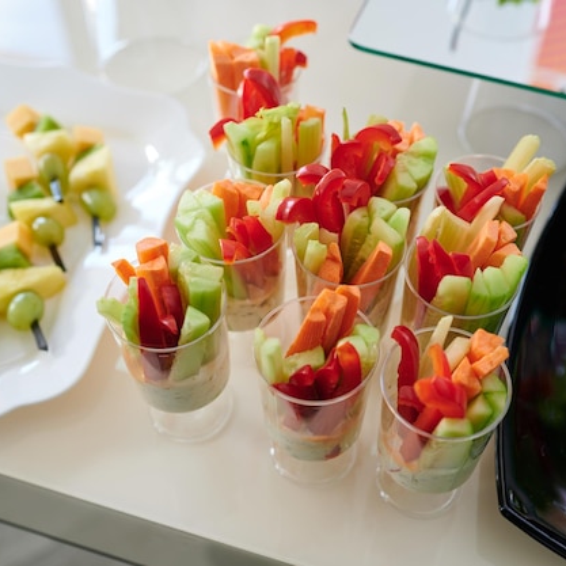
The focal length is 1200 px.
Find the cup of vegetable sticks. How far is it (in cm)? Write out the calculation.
Position in the image: (437, 413)
Endpoints: (409, 515), (460, 330)
Apparent span = sqrt((460 - 409)^2 + (515 - 330)^2) = 192 px
Actual span: about 7.9 cm
Depth = focal length * actual span / apparent span = 1200 * 7.9 / 192 = 49.4 cm
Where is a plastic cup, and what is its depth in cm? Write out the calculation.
Position in the image: (424, 452)
Endpoints: (417, 516), (452, 329)
Apparent span = sqrt((452 - 417)^2 + (516 - 329)^2) = 190 px
Actual span: about 8.1 cm
Depth = focal length * actual span / apparent span = 1200 * 8.1 / 190 = 51.2 cm
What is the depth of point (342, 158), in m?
0.552
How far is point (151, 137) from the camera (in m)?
0.702
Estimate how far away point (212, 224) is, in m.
0.534
